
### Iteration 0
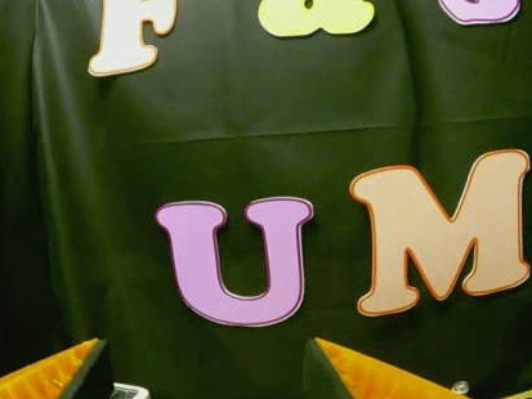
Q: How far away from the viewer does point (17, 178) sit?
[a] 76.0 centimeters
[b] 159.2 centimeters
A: [a] 76.0 centimeters
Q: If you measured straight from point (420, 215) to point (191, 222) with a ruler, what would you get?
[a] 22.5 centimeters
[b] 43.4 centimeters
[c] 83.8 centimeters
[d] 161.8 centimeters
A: [b] 43.4 centimeters
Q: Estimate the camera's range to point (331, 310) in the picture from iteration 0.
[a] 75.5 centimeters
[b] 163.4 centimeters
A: [a] 75.5 centimeters

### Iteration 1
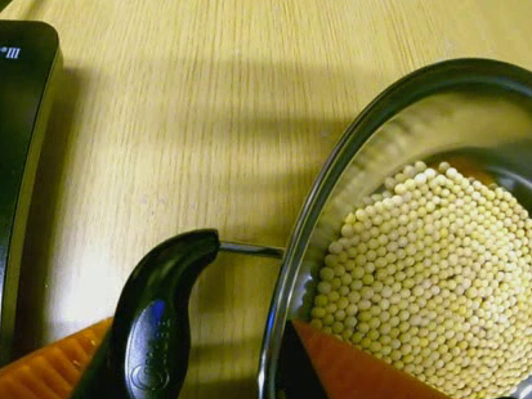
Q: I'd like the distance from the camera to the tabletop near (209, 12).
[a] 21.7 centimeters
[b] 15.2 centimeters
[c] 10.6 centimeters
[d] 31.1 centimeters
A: [a] 21.7 centimeters
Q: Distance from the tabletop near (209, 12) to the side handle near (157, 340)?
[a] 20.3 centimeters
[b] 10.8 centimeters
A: [a] 20.3 centimeters
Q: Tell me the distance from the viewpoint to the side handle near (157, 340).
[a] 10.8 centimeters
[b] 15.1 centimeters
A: [a] 10.8 centimeters
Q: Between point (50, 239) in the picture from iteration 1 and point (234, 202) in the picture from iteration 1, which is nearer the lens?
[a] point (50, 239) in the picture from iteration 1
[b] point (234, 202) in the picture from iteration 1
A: [a] point (50, 239) in the picture from iteration 1

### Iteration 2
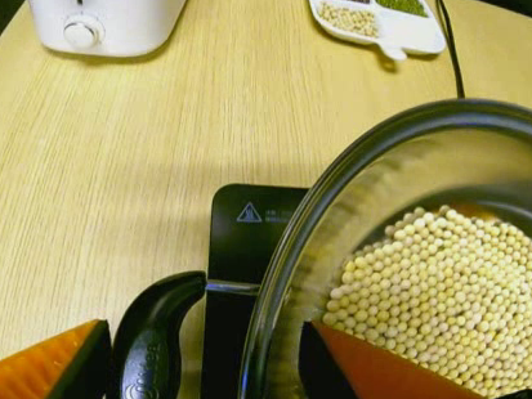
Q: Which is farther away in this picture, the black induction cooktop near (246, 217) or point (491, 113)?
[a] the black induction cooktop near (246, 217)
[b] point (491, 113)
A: [a] the black induction cooktop near (246, 217)
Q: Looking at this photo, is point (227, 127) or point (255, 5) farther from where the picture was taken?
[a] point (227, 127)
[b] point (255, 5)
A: [b] point (255, 5)
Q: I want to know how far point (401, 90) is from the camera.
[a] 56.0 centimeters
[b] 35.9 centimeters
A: [b] 35.9 centimeters
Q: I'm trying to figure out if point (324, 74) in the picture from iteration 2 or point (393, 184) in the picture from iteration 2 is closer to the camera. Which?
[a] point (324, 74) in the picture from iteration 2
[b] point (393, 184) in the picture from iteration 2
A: [b] point (393, 184) in the picture from iteration 2

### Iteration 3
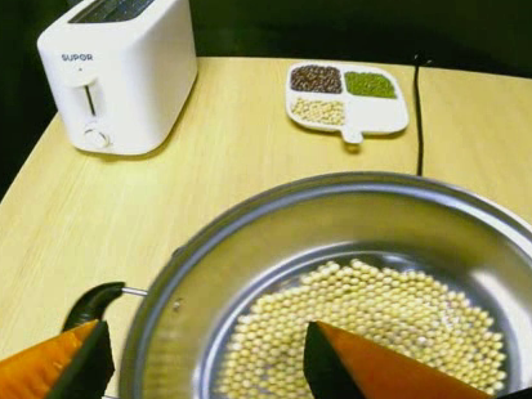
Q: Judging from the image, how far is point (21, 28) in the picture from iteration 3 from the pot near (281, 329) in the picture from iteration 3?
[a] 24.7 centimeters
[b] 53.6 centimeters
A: [b] 53.6 centimeters
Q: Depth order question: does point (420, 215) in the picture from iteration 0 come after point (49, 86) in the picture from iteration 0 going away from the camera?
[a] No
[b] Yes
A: [a] No
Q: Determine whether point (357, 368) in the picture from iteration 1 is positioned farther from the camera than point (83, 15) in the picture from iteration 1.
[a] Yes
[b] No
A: [b] No
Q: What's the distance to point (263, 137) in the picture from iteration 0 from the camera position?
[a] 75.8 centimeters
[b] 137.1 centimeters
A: [a] 75.8 centimeters
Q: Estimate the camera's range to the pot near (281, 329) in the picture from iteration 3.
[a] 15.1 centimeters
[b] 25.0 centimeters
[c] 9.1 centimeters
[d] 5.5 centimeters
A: [b] 25.0 centimeters
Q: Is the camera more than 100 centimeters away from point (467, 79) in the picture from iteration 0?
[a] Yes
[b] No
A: [b] No
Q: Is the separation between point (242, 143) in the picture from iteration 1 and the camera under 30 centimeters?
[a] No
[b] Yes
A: [b] Yes
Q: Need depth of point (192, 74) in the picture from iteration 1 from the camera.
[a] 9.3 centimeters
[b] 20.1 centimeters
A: [b] 20.1 centimeters
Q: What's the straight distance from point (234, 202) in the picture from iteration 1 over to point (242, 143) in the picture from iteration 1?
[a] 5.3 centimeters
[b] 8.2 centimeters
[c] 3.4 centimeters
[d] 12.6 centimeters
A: [c] 3.4 centimeters
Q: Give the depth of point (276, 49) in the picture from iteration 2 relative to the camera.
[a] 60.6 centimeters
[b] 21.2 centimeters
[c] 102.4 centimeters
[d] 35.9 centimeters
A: [d] 35.9 centimeters
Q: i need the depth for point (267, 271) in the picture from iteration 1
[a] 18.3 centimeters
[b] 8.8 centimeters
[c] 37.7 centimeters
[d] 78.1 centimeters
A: [a] 18.3 centimeters
